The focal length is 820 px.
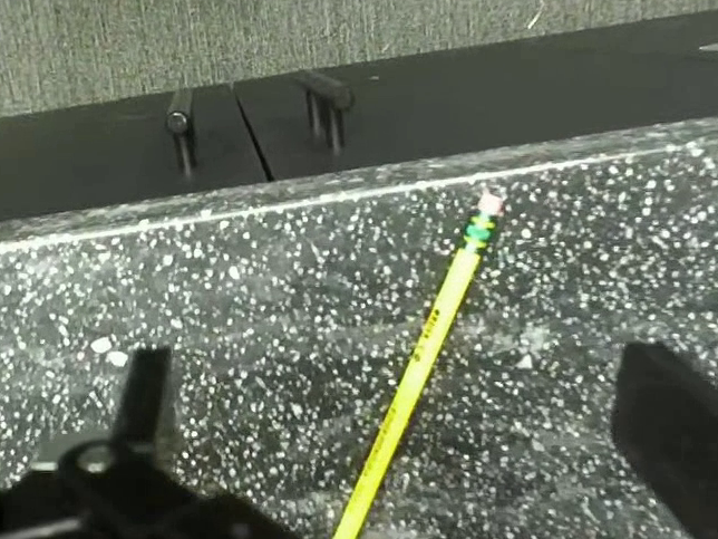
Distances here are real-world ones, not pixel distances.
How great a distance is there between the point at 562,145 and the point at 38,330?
0.623 feet

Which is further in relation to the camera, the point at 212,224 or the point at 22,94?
the point at 22,94

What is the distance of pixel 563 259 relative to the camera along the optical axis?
28.2cm

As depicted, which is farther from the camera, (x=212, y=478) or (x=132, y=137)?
(x=132, y=137)

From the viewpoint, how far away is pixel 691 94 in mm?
450

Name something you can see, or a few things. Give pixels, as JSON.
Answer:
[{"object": "pencil", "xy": [415, 381]}]

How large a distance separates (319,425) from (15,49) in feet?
3.096

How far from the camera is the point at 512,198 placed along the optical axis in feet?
0.897

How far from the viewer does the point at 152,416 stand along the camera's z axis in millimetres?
127

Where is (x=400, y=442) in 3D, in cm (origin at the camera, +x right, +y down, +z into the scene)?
(1.4, 6.1, 29.3)

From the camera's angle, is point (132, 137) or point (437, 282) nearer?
point (437, 282)

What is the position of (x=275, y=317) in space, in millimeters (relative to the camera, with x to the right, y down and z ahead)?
(-28, 16, 274)

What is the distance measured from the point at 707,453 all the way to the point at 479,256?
5.62 inches

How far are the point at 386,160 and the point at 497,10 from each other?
0.837 meters

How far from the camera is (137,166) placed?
0.471 meters

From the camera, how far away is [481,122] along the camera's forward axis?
1.432ft

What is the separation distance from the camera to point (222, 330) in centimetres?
27.2

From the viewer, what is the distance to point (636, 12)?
117.8 cm
